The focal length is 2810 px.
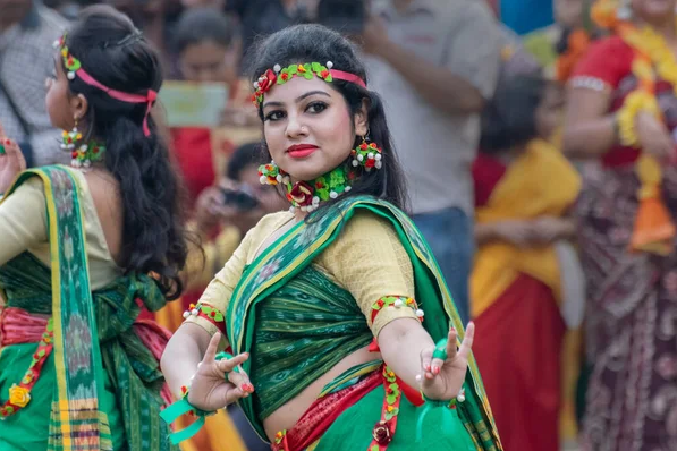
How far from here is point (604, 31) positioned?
14.9 meters

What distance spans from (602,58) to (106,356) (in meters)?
4.76

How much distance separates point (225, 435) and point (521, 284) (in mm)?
2832

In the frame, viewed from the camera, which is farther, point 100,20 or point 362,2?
point 362,2

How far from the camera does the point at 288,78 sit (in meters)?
6.90

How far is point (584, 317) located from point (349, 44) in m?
7.08

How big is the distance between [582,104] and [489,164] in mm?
1734

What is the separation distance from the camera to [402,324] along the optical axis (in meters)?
6.15

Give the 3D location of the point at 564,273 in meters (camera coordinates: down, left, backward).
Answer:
(0.24, -1.13, -14.11)

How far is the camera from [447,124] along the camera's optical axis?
488 inches

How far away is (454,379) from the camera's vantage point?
5.72m

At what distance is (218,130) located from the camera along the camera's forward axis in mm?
14484

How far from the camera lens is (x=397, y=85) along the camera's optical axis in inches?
487

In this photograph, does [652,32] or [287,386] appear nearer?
[287,386]

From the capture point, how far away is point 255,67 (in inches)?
280

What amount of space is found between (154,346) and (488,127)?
5.98m

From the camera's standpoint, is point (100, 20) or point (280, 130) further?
point (100, 20)

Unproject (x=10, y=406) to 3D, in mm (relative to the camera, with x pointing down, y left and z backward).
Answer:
(514, 931, -7972)

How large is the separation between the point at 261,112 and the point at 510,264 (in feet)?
22.2

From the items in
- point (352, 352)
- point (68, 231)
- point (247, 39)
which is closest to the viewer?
point (352, 352)

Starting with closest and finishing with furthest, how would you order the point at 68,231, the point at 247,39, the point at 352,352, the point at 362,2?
the point at 352,352
the point at 68,231
the point at 362,2
the point at 247,39

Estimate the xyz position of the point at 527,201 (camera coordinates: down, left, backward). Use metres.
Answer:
(-0.12, -0.95, -14.09)

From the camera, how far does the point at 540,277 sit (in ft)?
45.5
